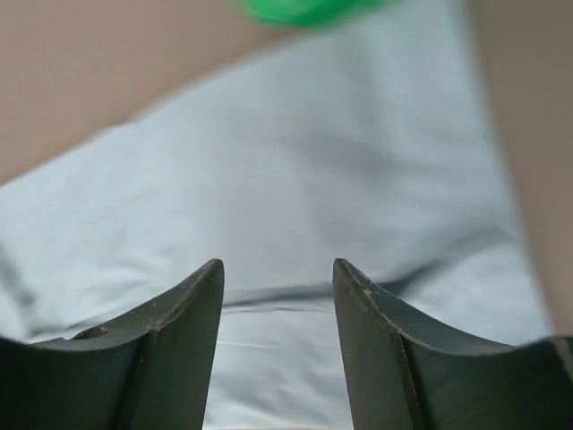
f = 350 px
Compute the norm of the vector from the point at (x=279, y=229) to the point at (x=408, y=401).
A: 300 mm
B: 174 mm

B: 174 mm

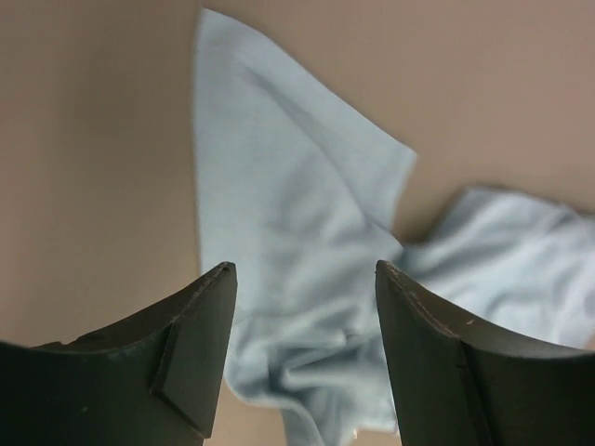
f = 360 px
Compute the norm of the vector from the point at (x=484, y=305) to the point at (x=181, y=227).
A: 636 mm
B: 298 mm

B: 298 mm

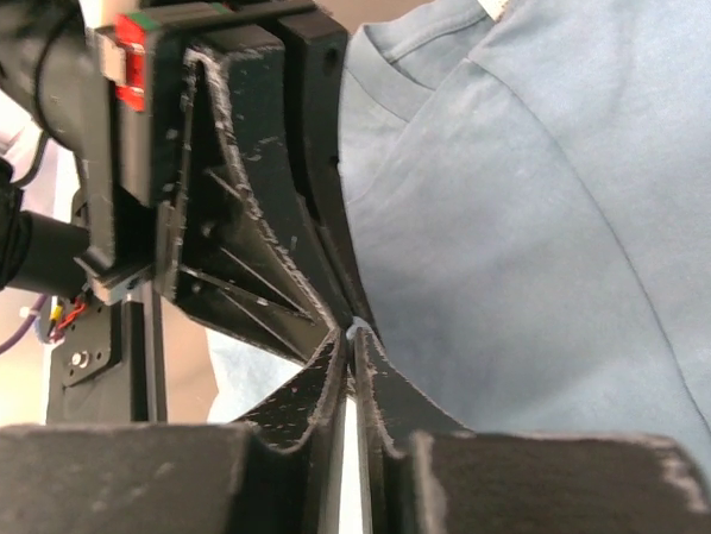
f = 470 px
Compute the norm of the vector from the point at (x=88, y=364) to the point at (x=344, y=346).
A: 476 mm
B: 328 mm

B: 328 mm

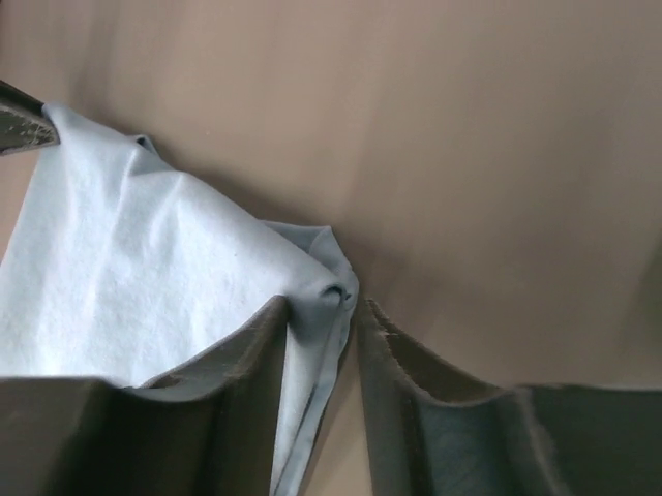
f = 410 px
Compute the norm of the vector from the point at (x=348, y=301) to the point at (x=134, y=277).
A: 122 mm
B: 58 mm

A: 122 mm

